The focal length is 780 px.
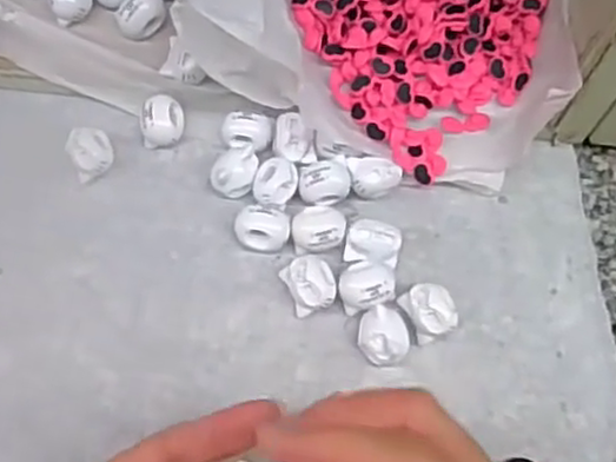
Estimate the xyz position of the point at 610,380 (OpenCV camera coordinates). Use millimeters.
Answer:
(137, 67, 370)

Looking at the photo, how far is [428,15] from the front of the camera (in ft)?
1.307

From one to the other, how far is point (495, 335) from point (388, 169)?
0.092m

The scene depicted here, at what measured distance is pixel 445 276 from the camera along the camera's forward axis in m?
0.382

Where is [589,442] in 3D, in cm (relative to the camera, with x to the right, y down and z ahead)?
(12.3, 9.2, 35.9)

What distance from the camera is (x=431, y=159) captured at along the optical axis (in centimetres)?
39.5

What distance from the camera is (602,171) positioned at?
41.8 cm

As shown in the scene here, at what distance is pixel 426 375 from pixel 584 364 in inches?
2.91

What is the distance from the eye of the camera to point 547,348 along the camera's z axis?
1.228 ft

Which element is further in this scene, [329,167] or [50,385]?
[329,167]

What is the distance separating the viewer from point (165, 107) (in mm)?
386

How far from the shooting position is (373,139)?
38.8cm

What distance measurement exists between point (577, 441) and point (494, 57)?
187 mm

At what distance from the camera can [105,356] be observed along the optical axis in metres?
0.352

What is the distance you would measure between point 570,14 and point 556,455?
20.7 cm

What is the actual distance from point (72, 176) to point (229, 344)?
11.6cm

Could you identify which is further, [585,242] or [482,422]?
[585,242]

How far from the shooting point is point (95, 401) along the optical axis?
34.4 centimetres

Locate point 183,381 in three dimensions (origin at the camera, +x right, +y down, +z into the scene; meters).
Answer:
(-0.056, 0.067, 0.352)

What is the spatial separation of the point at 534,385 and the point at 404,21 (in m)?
0.186
